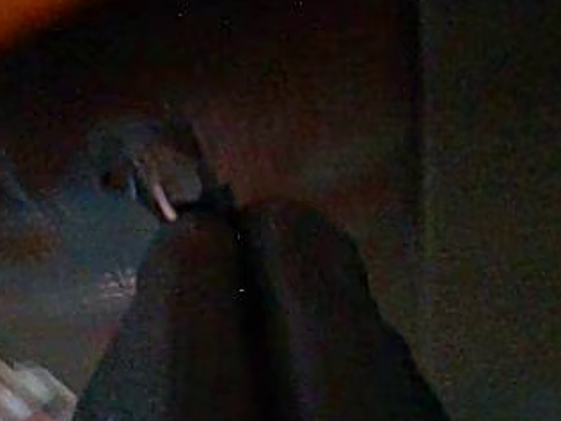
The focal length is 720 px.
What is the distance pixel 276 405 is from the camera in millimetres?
65

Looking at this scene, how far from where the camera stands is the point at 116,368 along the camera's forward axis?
0.218 feet

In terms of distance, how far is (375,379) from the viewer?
6.5 centimetres

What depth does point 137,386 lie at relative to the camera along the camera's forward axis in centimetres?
6.4

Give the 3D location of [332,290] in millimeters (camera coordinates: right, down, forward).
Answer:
(5, 8, 75)

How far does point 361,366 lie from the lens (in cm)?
6.6

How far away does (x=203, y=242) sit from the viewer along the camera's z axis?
3.21 inches

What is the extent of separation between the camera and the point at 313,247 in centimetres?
8.1

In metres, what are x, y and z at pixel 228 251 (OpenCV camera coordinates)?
(-0.006, 0.005, 0.082)

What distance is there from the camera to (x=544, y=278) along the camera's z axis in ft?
0.528

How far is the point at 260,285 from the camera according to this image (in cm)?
7.8

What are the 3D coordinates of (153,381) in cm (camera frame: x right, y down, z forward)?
(-1.1, 1.5, 6.3)
